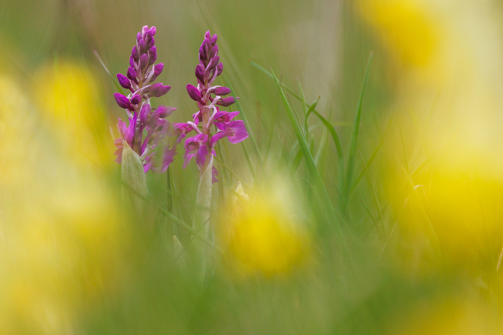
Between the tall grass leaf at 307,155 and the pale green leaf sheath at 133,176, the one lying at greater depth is the pale green leaf sheath.
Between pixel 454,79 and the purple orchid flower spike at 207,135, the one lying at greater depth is the purple orchid flower spike at 207,135.
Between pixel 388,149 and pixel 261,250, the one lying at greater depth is pixel 388,149.
